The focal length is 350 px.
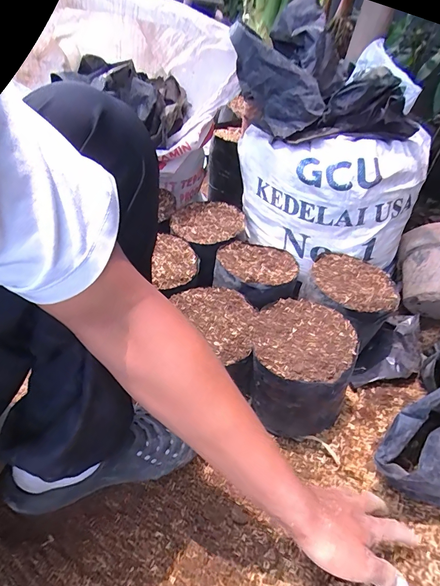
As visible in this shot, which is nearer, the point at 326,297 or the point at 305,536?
the point at 305,536

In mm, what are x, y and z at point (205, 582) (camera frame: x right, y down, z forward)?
(-17, 352, 430)

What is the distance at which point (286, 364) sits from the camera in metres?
0.490

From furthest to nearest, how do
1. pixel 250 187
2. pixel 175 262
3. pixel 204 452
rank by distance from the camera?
pixel 250 187 > pixel 175 262 > pixel 204 452

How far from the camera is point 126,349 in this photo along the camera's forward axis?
0.283 m

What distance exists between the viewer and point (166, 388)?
0.962ft

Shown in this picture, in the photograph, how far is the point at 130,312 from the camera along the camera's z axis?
0.905ft

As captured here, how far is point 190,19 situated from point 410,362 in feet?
2.520

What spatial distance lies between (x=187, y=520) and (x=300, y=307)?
0.347m

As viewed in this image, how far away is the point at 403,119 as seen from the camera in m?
0.597

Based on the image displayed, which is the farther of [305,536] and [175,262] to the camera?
[175,262]

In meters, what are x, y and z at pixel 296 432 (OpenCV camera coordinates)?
(0.117, 0.214, 0.537)

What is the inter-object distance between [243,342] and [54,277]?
334mm

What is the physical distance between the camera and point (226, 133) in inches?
39.83

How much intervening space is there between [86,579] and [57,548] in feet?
0.182

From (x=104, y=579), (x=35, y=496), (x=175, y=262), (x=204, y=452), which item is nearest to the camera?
(x=204, y=452)

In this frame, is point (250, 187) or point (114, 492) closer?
point (114, 492)

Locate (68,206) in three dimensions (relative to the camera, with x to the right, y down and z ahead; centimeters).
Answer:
(-10.2, -5.9, 23.5)

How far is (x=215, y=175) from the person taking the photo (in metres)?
1.020

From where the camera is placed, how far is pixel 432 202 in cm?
115.5

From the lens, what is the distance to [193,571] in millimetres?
437

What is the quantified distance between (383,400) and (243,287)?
0.310 metres

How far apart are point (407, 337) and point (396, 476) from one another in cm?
30.9
